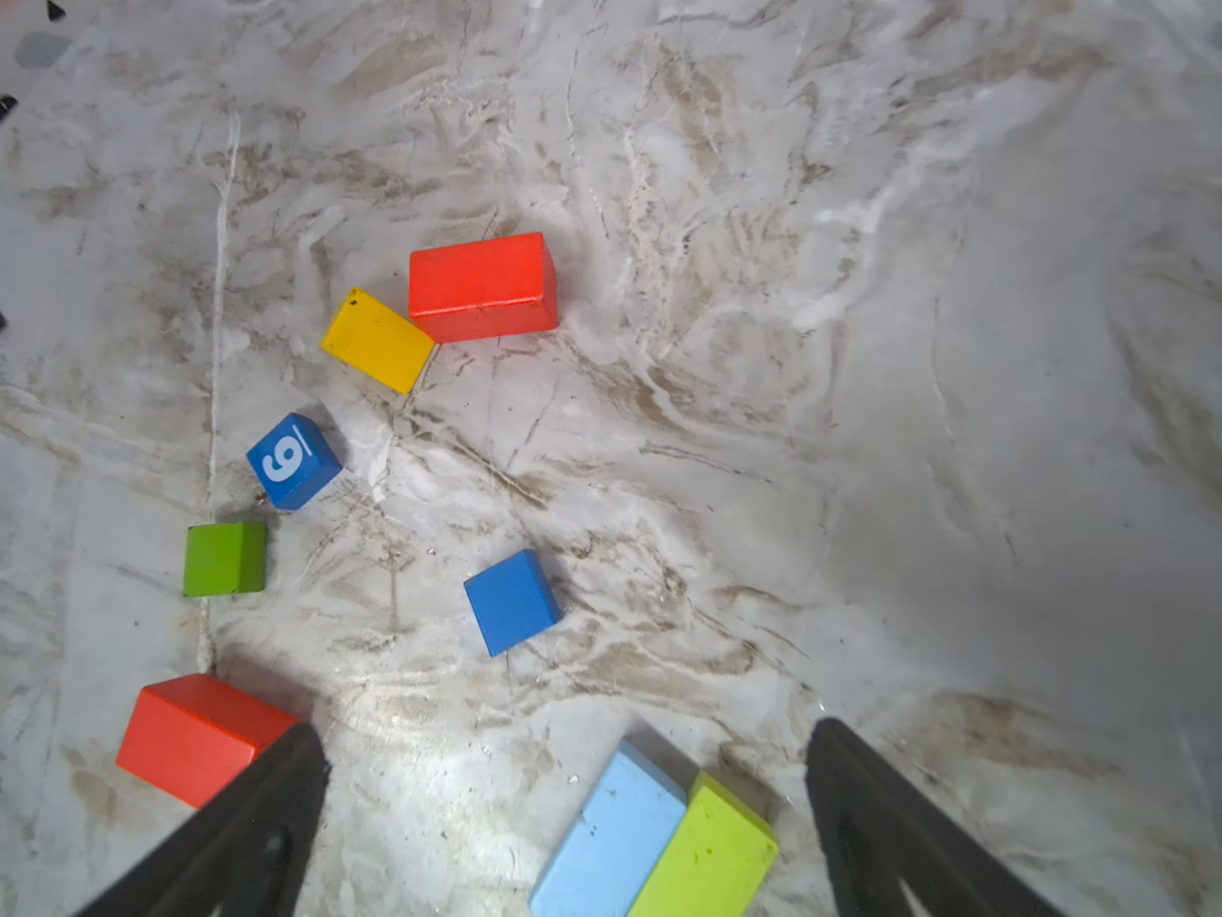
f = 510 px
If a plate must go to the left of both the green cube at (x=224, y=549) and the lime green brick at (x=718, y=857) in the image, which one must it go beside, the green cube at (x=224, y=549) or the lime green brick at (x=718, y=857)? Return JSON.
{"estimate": "the green cube"}
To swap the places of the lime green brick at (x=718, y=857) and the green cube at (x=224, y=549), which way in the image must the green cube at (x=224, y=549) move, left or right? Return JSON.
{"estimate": "right"}
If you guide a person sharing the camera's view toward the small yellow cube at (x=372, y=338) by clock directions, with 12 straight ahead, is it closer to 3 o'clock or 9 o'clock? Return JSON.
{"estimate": "9 o'clock"}
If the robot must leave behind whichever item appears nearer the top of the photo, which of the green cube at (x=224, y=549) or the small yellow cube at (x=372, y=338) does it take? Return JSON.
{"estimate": "the green cube"}
